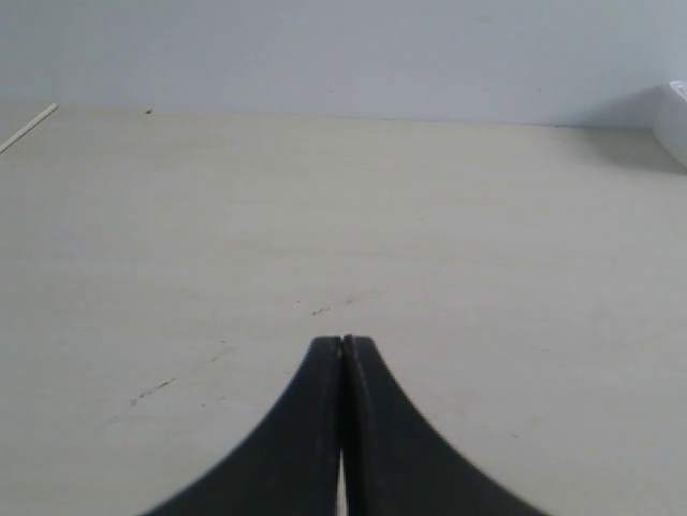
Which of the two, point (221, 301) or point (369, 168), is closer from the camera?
point (221, 301)

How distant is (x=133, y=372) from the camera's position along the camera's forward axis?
33.5 cm

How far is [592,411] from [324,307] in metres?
0.183

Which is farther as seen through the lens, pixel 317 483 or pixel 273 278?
pixel 273 278

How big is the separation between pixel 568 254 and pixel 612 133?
0.288m

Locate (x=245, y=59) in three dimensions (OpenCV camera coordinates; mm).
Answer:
(-116, -209, 636)

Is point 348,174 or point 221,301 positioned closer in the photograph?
point 221,301

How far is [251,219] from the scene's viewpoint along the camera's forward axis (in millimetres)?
480

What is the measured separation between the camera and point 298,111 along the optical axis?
675 mm

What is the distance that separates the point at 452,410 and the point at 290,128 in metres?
0.425

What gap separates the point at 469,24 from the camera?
60.1 centimetres

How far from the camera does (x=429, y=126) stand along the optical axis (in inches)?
26.17

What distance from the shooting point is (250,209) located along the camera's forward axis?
19.50 inches

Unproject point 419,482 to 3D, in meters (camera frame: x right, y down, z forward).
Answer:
(0.010, 0.030, 0.065)

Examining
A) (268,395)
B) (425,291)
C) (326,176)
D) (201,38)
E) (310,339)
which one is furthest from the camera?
(201,38)

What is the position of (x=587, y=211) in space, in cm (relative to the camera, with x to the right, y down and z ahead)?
(23.4, -2.2, 50.6)

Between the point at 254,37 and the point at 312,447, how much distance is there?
24.10 inches

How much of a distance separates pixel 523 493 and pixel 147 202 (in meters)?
0.391

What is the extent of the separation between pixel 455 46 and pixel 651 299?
0.356m

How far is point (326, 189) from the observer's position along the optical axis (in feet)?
1.735

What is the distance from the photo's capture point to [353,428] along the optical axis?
0.089 meters

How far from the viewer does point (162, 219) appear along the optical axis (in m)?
0.476

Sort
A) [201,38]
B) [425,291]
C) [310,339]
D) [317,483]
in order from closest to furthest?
[317,483], [310,339], [425,291], [201,38]
